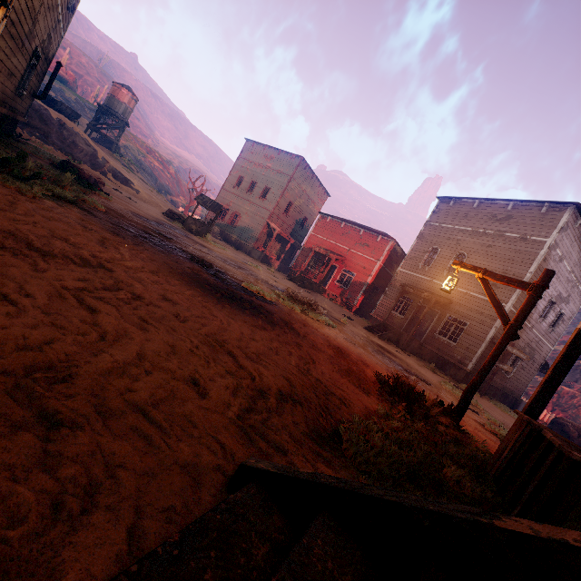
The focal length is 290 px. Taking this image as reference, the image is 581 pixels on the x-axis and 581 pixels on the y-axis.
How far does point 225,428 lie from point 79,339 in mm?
1188

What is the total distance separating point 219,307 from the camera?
4.87 metres

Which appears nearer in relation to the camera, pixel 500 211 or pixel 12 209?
pixel 12 209

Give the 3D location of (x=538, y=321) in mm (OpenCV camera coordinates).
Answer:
(15037, 1897, 17594)

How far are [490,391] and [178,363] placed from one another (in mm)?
21278

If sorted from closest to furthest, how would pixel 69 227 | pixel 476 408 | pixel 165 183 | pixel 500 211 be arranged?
1. pixel 69 227
2. pixel 476 408
3. pixel 500 211
4. pixel 165 183

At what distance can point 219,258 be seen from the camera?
39.9 ft

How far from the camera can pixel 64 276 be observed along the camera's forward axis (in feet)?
9.22

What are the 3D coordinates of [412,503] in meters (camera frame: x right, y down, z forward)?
(0.49, 0.86, 1.17)

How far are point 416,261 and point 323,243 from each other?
8849 millimetres

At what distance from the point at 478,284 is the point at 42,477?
20.2 metres

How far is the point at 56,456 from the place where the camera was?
48.1 inches

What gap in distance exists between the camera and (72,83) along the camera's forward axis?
4381cm

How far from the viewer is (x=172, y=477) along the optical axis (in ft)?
4.65

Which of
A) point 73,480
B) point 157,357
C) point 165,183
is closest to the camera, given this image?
point 73,480

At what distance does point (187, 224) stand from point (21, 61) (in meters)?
9.38

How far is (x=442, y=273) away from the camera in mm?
19312

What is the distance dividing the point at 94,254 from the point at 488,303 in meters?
18.7

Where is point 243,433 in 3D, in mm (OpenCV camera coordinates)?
(-328, 1005, 2041)

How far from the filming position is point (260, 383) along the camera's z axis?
2.96 m

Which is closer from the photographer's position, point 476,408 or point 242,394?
point 242,394

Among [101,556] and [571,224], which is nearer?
[101,556]

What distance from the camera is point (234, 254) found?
57.9ft
